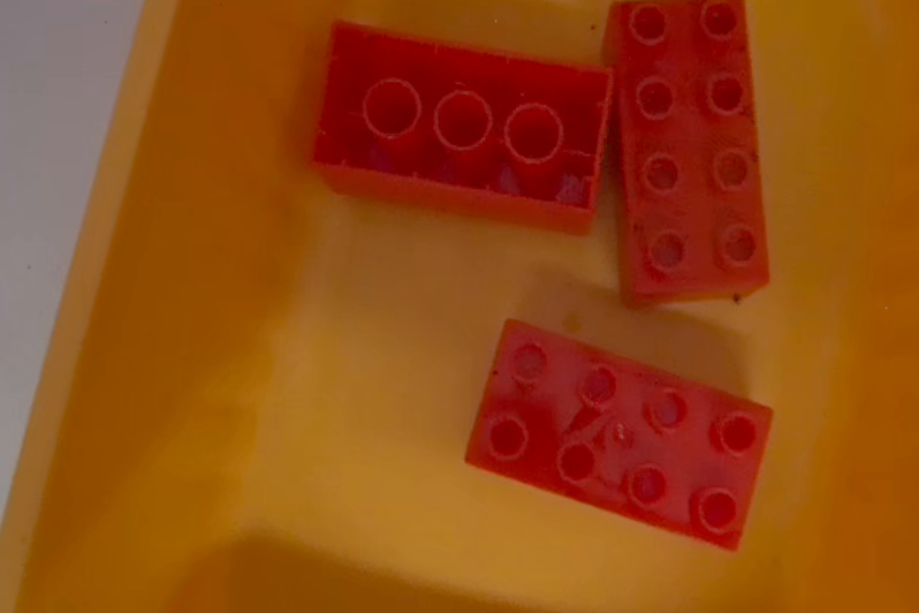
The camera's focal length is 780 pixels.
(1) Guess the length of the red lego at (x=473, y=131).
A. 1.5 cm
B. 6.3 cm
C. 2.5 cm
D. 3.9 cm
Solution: B. 6.3 cm
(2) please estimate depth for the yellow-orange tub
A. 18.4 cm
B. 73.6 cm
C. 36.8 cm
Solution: A. 18.4 cm
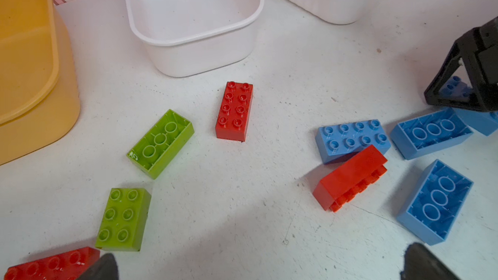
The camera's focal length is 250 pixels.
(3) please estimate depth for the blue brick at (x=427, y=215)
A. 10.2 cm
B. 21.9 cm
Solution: B. 21.9 cm
